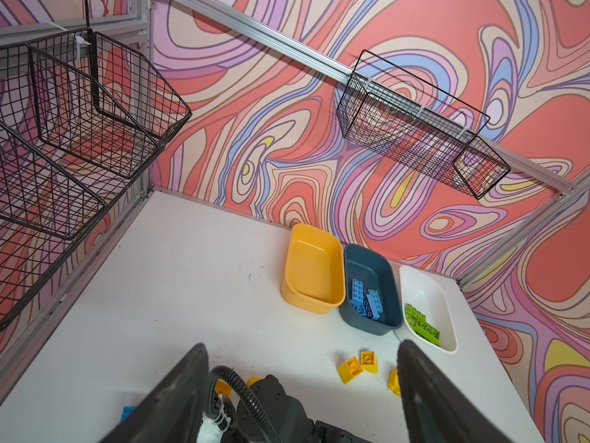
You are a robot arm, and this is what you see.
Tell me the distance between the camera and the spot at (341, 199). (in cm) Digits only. 79.7
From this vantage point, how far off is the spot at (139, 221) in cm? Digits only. 63.2
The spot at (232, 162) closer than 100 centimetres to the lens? yes
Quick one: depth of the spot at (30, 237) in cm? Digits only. 41.0
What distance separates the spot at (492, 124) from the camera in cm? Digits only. 64.2
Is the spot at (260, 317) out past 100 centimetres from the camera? no
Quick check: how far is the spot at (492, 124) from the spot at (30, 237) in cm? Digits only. 101.5
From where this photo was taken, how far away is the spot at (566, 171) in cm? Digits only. 71.0
